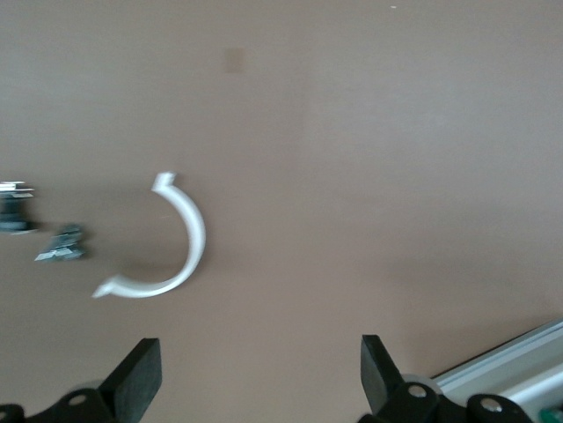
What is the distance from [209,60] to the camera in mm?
426

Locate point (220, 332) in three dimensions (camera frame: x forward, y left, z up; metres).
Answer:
(0.512, 0.096, -0.176)

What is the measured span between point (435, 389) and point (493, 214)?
0.478 metres

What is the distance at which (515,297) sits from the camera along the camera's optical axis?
0.535m

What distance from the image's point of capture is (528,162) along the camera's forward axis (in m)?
0.486

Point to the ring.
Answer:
(197,236)

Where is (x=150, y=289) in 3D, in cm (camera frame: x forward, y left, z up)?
(48.1, 18.9, -10.5)

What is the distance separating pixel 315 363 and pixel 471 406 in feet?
1.557

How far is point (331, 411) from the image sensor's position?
0.559 meters

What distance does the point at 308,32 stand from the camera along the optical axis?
1.400 ft

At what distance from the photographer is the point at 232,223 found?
476 mm

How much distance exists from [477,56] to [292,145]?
271mm

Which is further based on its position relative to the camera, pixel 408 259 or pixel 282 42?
pixel 408 259

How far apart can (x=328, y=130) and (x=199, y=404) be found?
0.463m

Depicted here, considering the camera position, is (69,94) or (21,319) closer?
(69,94)

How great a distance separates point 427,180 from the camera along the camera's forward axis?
1.581 ft

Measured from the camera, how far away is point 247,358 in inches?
20.71
